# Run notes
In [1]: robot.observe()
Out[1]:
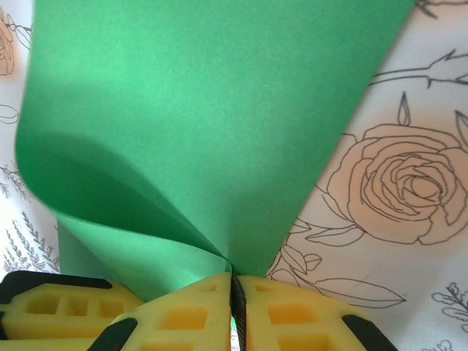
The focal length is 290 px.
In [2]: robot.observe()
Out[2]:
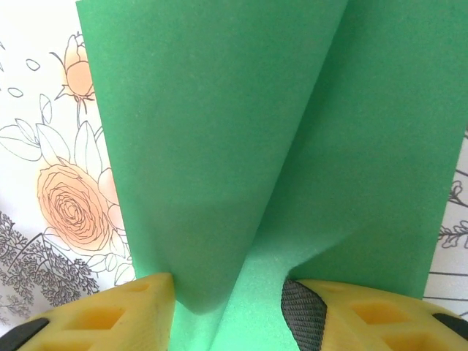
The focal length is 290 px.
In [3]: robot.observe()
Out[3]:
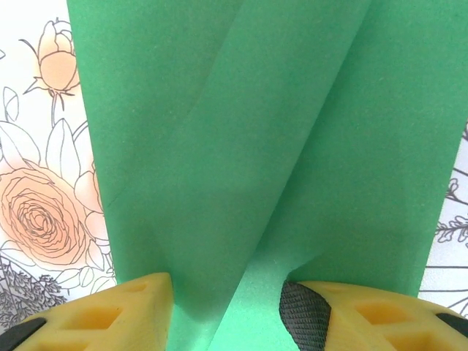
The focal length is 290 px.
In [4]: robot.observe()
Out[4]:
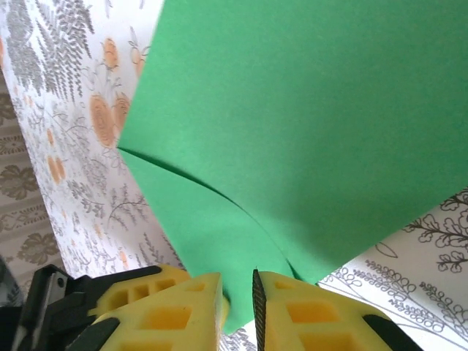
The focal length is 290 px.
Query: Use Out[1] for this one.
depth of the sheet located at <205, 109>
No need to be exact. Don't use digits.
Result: seven centimetres
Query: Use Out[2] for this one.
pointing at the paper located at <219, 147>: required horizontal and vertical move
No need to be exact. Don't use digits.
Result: left one centimetre / up five centimetres
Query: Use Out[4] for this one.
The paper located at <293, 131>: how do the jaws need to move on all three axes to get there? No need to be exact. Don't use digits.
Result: right two centimetres / up five centimetres / forward two centimetres
